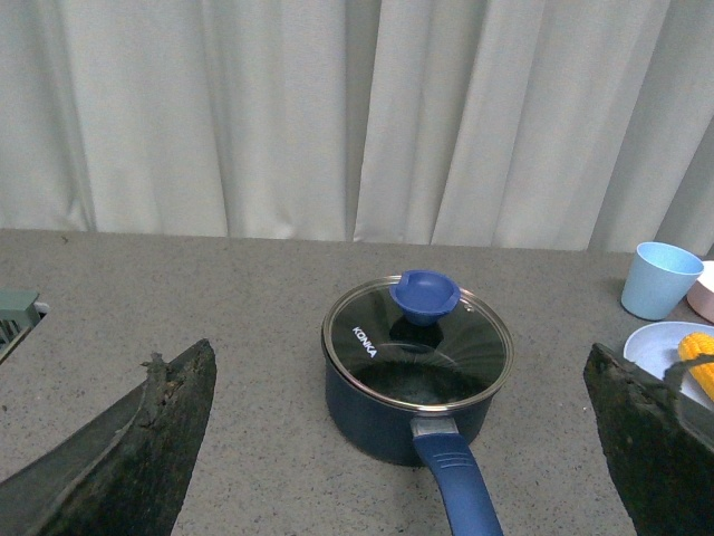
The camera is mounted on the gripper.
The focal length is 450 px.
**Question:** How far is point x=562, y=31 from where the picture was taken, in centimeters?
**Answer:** ~55.9 cm

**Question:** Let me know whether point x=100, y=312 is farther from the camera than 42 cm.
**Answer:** yes

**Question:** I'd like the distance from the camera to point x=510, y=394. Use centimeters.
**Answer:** ~46.3 cm

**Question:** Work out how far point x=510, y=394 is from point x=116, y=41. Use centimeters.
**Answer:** ~61.9 cm

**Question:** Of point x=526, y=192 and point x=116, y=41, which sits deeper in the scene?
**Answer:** point x=526, y=192

